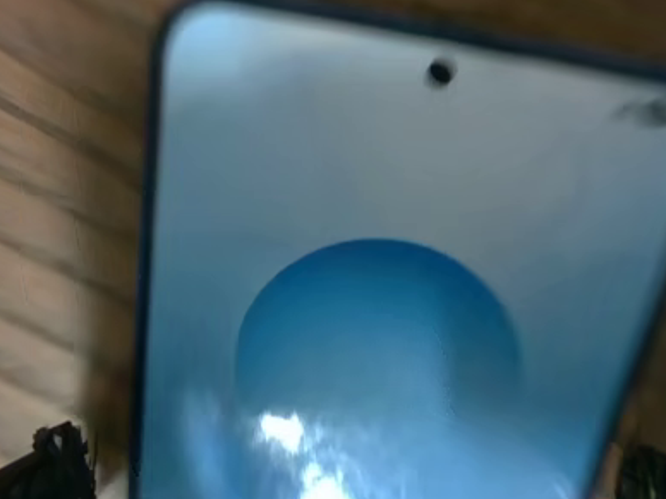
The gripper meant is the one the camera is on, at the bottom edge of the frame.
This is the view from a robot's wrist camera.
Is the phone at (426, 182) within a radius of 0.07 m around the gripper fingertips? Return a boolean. True
